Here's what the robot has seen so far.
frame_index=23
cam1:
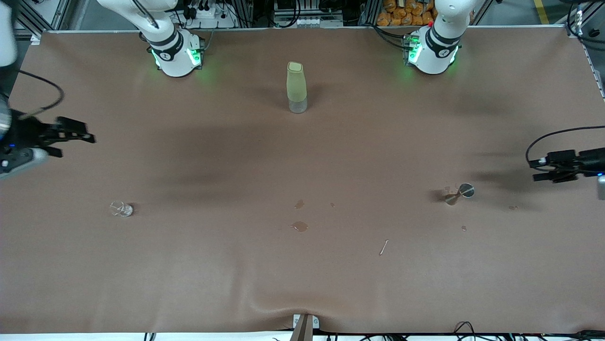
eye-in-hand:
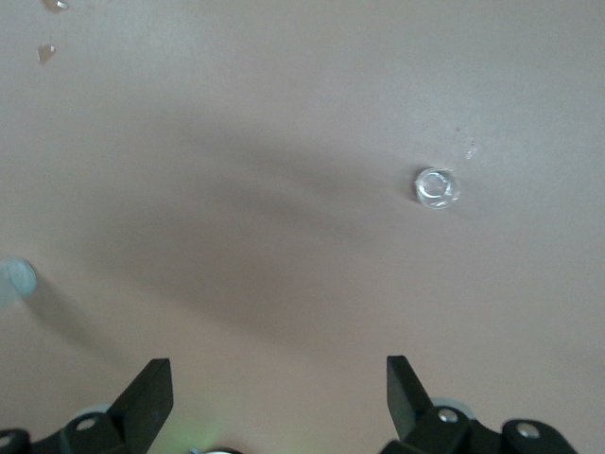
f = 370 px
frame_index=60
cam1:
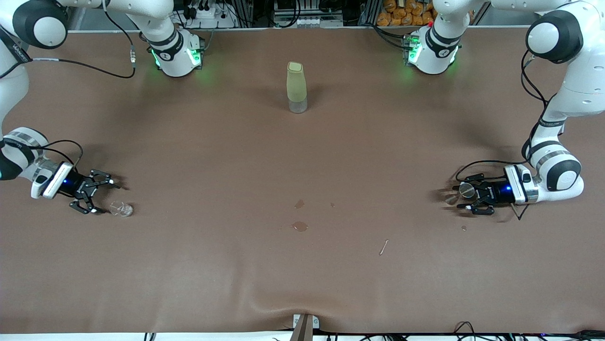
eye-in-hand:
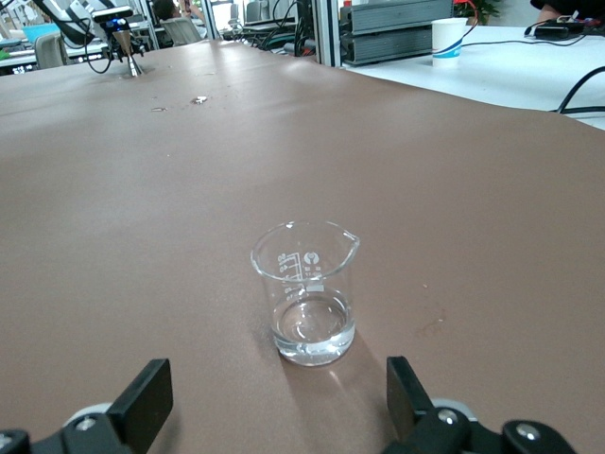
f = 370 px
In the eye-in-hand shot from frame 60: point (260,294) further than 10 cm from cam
yep
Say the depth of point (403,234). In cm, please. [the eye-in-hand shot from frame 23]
Looks like 50.8 cm.
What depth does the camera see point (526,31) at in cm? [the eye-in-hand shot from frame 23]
Approximately 42.4 cm.
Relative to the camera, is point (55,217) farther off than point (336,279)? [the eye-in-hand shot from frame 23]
yep
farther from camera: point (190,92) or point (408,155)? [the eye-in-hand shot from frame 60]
point (190,92)
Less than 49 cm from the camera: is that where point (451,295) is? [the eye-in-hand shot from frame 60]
yep
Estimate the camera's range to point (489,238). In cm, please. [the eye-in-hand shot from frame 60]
Its depth is about 25.6 cm.
